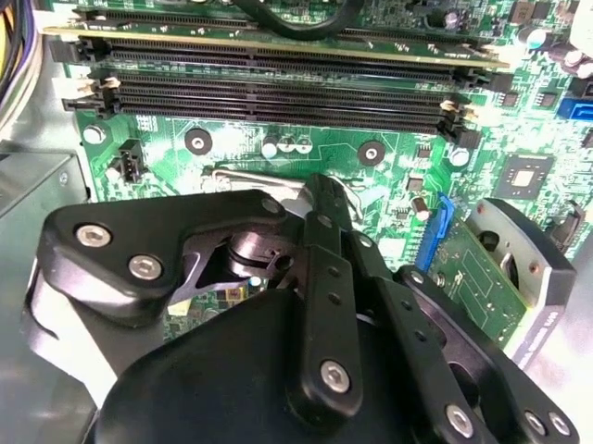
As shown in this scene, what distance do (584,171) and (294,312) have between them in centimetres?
16.1

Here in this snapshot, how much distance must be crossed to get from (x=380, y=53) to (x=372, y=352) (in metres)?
0.082

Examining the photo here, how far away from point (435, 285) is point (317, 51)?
8.2 cm

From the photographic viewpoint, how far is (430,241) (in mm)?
177

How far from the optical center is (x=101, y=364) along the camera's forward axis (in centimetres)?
6.7

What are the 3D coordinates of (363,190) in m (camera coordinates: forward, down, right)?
(0.171, -0.014, 0.032)

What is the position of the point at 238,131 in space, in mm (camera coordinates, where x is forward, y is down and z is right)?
(155, -37, -24)

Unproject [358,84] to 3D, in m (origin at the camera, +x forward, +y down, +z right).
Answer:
(0.143, -0.053, 0.024)

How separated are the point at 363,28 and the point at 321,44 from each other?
0.119 feet

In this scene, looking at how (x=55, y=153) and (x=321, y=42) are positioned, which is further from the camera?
(x=55, y=153)

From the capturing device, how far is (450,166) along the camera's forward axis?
0.165m

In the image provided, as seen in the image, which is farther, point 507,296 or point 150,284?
point 507,296

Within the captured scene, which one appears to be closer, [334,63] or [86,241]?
[86,241]

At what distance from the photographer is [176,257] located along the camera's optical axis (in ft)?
0.247

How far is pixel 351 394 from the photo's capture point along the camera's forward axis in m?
0.061

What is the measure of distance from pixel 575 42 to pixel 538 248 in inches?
2.51

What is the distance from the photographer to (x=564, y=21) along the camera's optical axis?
0.438 ft

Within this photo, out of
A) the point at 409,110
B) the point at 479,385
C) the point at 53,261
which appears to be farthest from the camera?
the point at 409,110

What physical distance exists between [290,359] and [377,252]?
0.214ft

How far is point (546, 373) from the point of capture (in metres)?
0.234

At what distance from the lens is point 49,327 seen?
0.239 ft

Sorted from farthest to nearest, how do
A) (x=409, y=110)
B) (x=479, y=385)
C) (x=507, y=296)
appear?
1. (x=409, y=110)
2. (x=507, y=296)
3. (x=479, y=385)

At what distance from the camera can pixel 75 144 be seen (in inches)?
6.59
